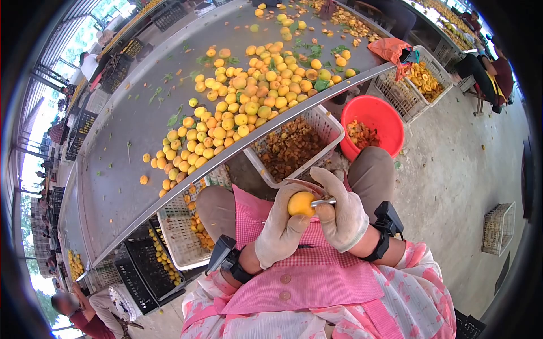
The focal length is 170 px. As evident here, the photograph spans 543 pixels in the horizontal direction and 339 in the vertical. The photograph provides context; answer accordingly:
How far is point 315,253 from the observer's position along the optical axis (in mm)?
271

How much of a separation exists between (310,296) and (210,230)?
0.361m

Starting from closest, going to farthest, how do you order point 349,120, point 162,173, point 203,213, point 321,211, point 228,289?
1. point 321,211
2. point 228,289
3. point 203,213
4. point 162,173
5. point 349,120

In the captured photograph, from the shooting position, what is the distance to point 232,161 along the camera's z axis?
0.984 m

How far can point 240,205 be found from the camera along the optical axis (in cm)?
52.5

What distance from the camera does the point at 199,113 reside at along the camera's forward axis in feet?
1.762

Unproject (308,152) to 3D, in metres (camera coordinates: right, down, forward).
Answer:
(0.185, -0.137, 0.833)

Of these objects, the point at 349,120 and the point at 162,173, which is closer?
the point at 162,173

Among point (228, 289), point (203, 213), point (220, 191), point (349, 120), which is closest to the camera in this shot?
point (228, 289)

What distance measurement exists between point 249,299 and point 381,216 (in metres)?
0.258

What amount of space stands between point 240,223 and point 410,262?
1.449 ft

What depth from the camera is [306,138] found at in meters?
0.854

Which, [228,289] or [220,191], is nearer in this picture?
[228,289]

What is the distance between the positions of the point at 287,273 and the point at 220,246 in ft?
0.391

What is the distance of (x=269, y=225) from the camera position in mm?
241

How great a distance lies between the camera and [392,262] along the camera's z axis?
227mm

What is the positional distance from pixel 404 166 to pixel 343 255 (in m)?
0.860

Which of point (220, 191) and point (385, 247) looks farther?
point (220, 191)

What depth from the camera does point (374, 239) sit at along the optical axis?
9.19 inches

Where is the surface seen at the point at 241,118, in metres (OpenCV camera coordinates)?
(-0.082, -0.175, 0.471)

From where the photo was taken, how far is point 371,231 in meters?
0.241

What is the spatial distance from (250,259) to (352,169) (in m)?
0.402

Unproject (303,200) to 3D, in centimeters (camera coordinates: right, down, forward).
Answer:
(4.3, 2.7, 22.6)
